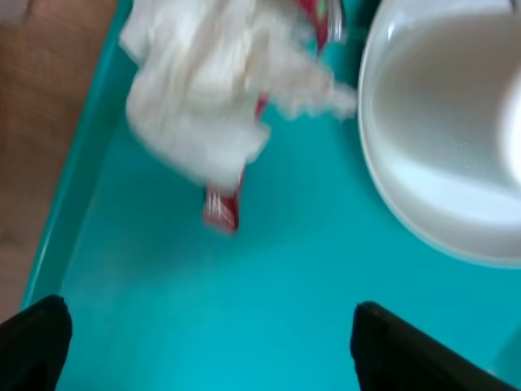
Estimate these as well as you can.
Question: What two moves in the plane perpendicular to the gripper's axis would put the TCP in line with the white napkin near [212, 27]?
Answer: Right: 0.001 metres, up: 0.063 metres.

Question: Does reaching the white plate near [499, 229] mean moving the hand left or right?
Answer: Right.

Question: Along the approach vector, what's the offset from the TCP to the white napkin?
Answer: Approx. 0.072 metres.

